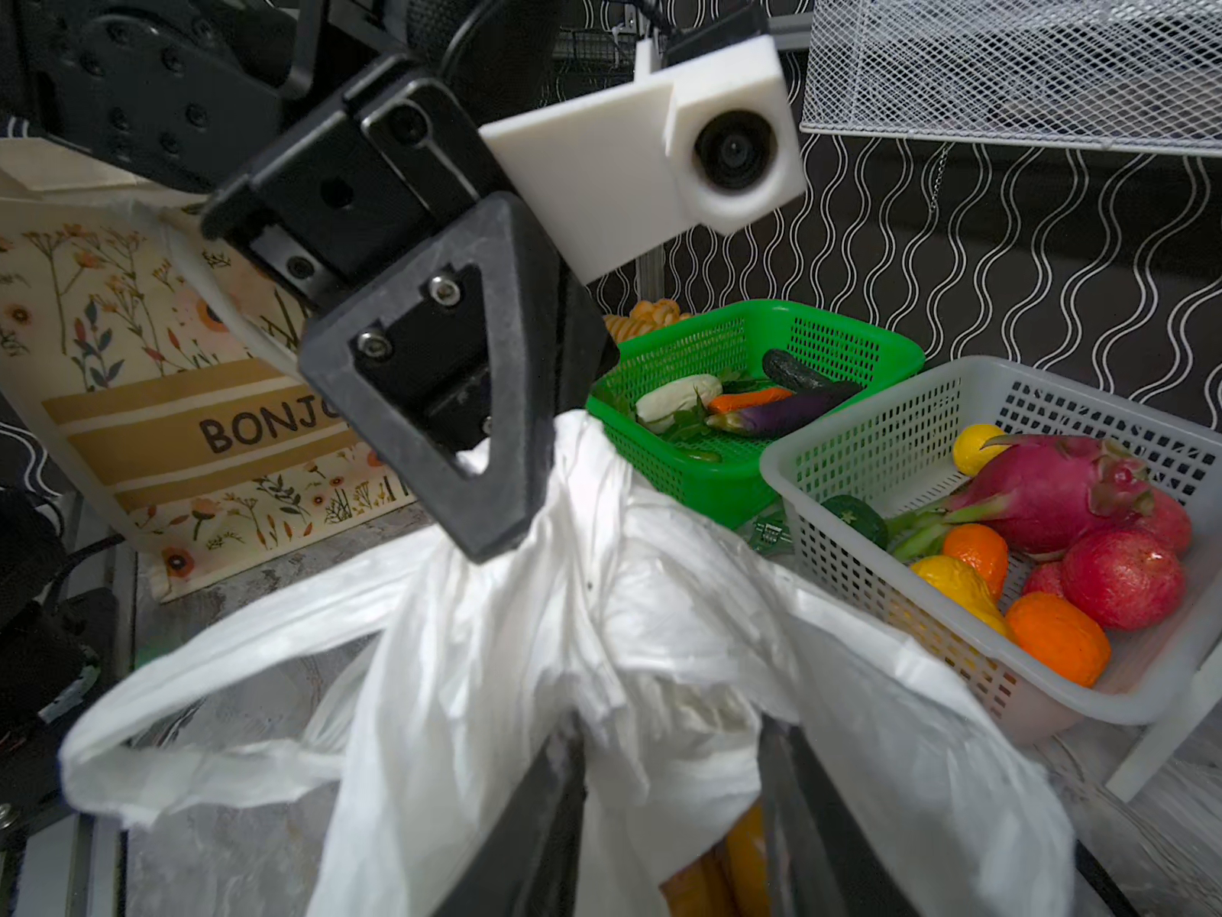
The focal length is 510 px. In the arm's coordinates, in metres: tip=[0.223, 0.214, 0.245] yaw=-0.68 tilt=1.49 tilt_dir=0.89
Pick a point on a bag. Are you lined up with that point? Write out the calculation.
Bag: pixel (632, 622)
Spot straight below the gripper: (668, 737)
Error right in the image: about -0.006 m
Error up in the image: about 0.008 m
Image right, in the arm's axes = (cos(yaw), sin(yaw)) = (cos(-0.68), sin(-0.68)) = (0.778, -0.629)
Image up, in the arm's axes = (-sin(yaw), cos(yaw)) = (0.629, 0.778)
Move = error right * image right + error up * image up = -0.006 * (0.778, -0.629) + 0.008 * (0.629, 0.778) = (0.000, 0.010) m
Target = tip + move = (0.223, 0.214) + (0.000, 0.010) = (0.223, 0.224) m
Distance to move = sqrt(0.000^2 + 0.010^2) = 0.010 m
Lined up (within 0.02 m)? 0.010 < 0.02, so yes
